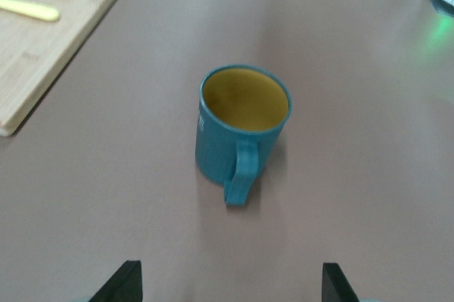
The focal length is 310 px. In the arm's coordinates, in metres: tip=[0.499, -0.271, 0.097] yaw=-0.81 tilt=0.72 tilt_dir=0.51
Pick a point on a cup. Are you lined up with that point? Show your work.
Cup: at (245, 105)
Spot straight below the gripper: (215, 300)
Error right in the picture ≈ 0.016 m
Error up in the picture ≈ 0.169 m
Picture right, in the arm's axes = (cos(yaw), sin(yaw)) = (cos(-0.81), sin(-0.81)) = (0.689, -0.724)
Picture up, in the arm's axes = (-sin(yaw), cos(yaw)) = (0.724, 0.689)
Move = error right · picture right + error up · picture up = 0.016 · (0.689, -0.724) + 0.169 · (0.724, 0.689) = (0.133, 0.105) m
Goal = tip + move = (0.499, -0.271) + (0.133, 0.105) = (0.632, -0.166) m
Distance to move = √(0.133² + 0.105²) = 0.169 m
Lined up (within 0.02 m)? 0.169 ≥ 0.02, so no
